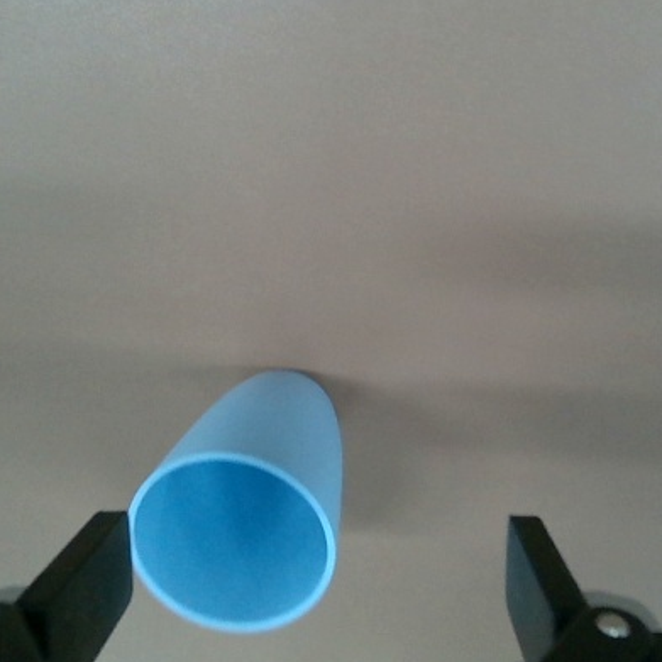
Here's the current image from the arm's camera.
**With a tolerance of 0.031 m, is the gripper pointed at the sky-blue cup?**
No.

**how far do I still have to push forward to be even with the sky-blue cup**
0.14 m.

